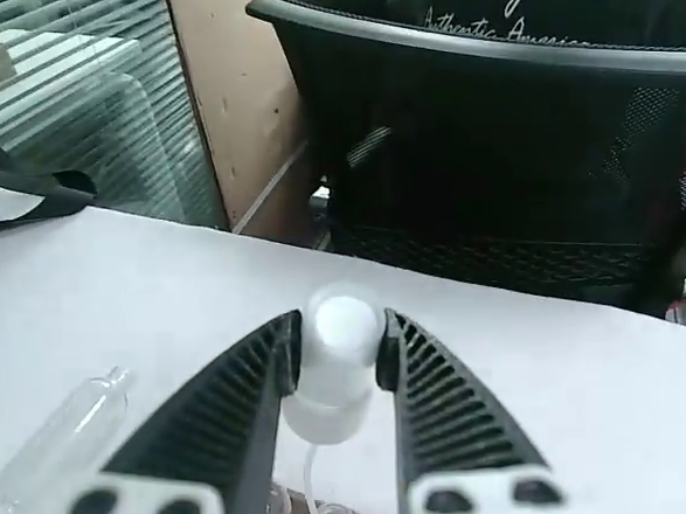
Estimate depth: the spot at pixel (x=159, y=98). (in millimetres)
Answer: 993 mm
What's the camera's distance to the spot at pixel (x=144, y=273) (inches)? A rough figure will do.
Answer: 21 in
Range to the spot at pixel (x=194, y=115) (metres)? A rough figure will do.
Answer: 1.08 m
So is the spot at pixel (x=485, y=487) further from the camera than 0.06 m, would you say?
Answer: Yep
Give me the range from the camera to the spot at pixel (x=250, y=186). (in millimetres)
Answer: 1297 mm
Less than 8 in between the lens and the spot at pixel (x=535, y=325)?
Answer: Nope
